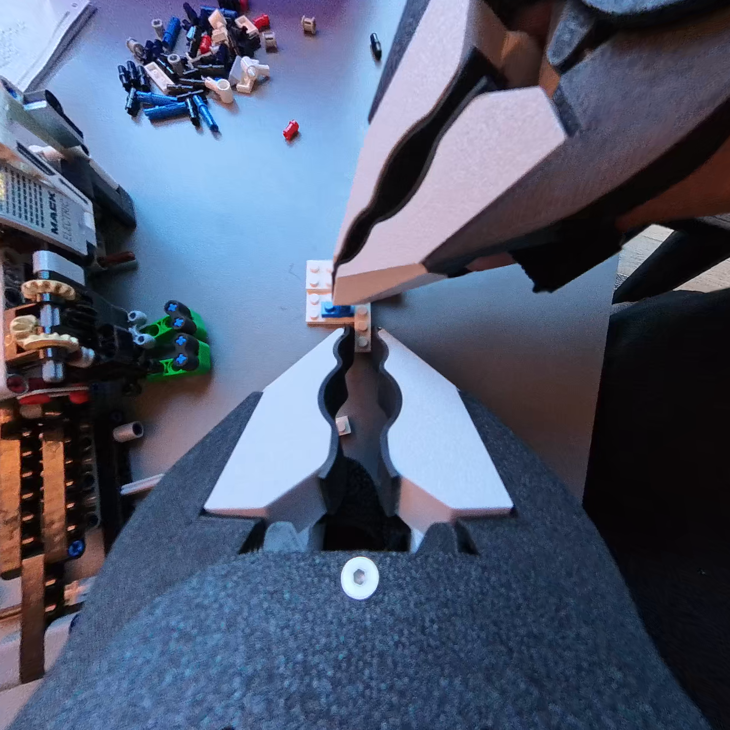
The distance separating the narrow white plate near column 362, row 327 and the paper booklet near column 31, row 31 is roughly 0.291m.
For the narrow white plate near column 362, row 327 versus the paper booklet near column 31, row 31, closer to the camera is the narrow white plate.
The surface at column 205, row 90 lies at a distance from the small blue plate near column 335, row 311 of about 0.170m.
